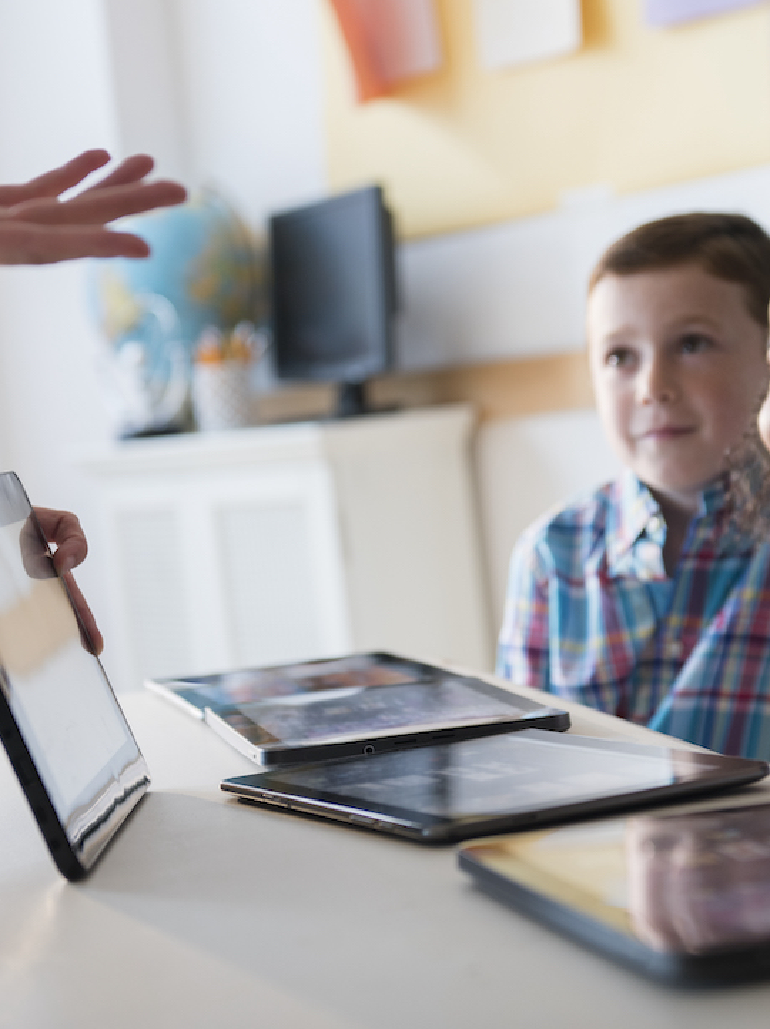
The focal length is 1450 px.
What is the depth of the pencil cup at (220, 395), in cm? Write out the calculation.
Endpoints: (224, 360), (224, 429)
Real size ≈ 15.5 cm
Size in pixels = 429 − 360 = 69 px
Distance = focal length × real size / size in pixels = 1450 × 15.5 / 69 = 325.7 cm
